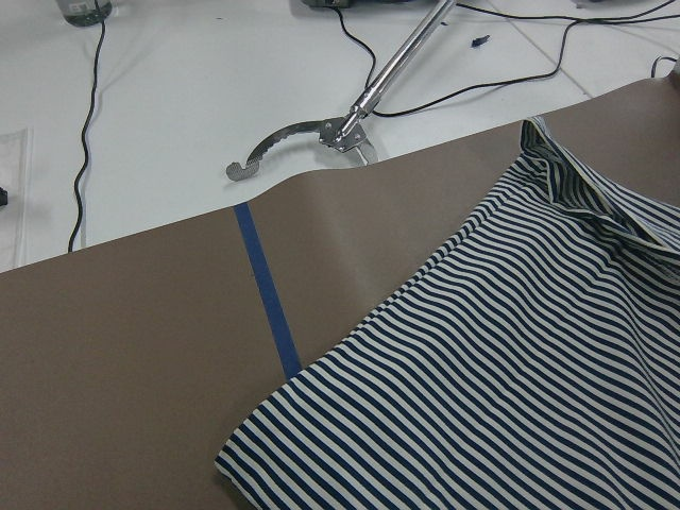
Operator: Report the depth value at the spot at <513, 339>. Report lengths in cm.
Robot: Roughly 27.7 cm.
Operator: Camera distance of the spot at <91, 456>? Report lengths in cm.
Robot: 25.5 cm, roughly.
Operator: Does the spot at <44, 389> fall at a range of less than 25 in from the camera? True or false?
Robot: true
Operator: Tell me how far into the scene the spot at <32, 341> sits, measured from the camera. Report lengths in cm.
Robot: Estimated at 29.4 cm.
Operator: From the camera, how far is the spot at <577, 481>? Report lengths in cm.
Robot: About 23.4 cm.
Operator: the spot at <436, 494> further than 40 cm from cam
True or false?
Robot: false
